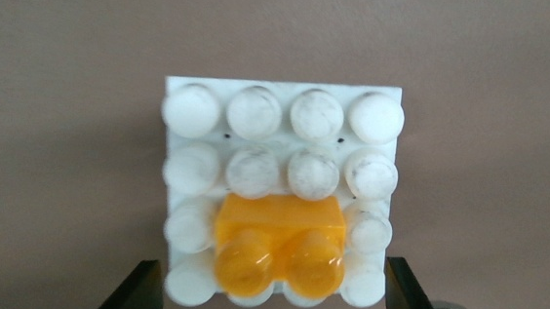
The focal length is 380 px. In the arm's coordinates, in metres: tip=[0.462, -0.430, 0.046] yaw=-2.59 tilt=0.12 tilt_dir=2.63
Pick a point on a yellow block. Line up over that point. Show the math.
Yellow block: pixel (278, 245)
Where the gripper would land: (275, 265)
Error right in the picture ≈ 0.001 m
Error up in the picture ≈ 0.013 m
Picture right, in the arm's axes = (cos(yaw), sin(yaw)) = (cos(-2.59), sin(-2.59)) = (-0.852, -0.524)
Picture up, in the arm's axes = (-sin(yaw), cos(yaw)) = (0.524, -0.852)
Move = error right * picture right + error up * picture up = 0.001 * (-0.852, -0.524) + 0.013 * (0.524, -0.852) = (0.006, -0.012) m
Goal = tip + move = (0.462, -0.430) + (0.006, -0.012) = (0.468, -0.442) m
Length of the move = sqrt(0.006^2 + (-0.012)^2) = 0.013 m
Lined up already (within 0.02 m)? 0.013 < 0.02, so yes
